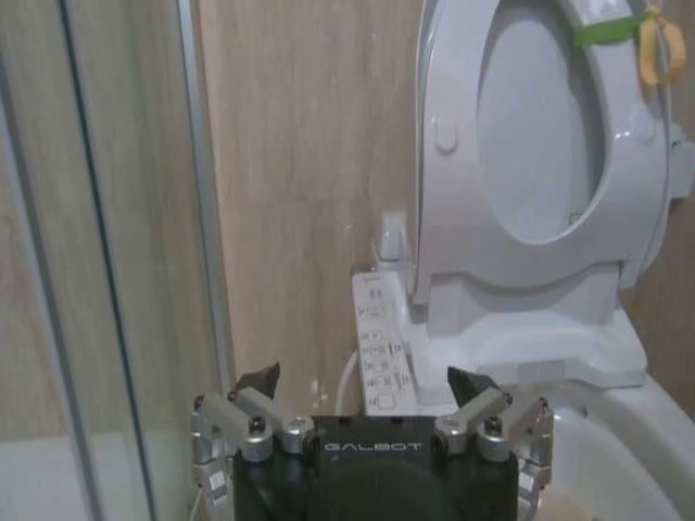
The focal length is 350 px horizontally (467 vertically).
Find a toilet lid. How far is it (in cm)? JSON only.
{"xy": [541, 162], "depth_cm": 59.0}
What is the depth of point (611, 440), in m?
0.572
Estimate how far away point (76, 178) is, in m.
0.421
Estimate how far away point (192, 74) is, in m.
0.754
